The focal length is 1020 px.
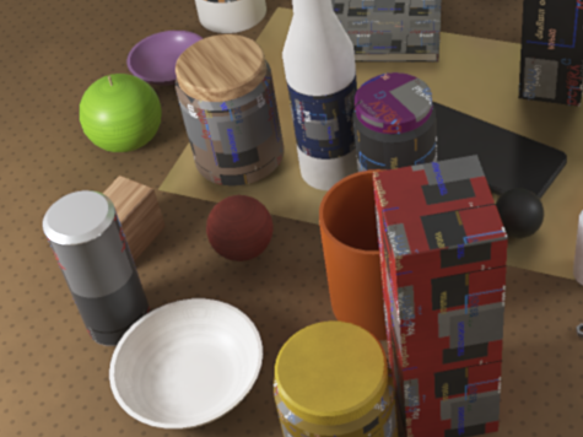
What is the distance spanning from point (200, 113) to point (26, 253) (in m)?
0.203

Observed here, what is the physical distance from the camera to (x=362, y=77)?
1.034 meters

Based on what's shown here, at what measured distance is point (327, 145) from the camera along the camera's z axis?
2.915 ft

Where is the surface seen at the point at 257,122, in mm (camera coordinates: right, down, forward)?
(-30, -85, 896)

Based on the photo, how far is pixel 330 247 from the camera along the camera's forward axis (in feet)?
2.487

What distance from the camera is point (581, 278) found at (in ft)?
2.687

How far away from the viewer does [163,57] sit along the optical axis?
1.088 metres

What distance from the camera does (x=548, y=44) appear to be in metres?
0.925

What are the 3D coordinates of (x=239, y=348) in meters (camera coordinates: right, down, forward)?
(-0.040, 0.102, 0.811)

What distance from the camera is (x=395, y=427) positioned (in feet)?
2.373

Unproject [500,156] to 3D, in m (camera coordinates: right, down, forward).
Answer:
(0.191, -0.057, 0.923)

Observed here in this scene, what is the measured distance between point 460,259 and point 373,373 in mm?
118

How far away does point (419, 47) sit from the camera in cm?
103.9

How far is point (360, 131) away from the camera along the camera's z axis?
0.828 meters
